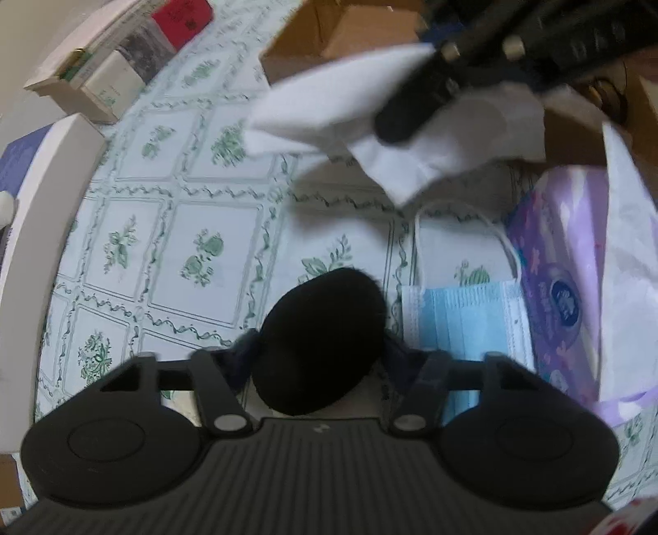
Which is at a greater distance from the camera, the point at [504, 111] or the point at [91, 152]?
The point at [91, 152].
how far away is the point at [338, 74] from the camera in this shot
(in inches)
About 4 inches.
Determine the distance from the point at [471, 299] to the point at [504, 111]. (in inches)
About 4 inches.
What distance is there between the point at [91, 152] and the point at [501, 306] in inches?
About 15 inches.
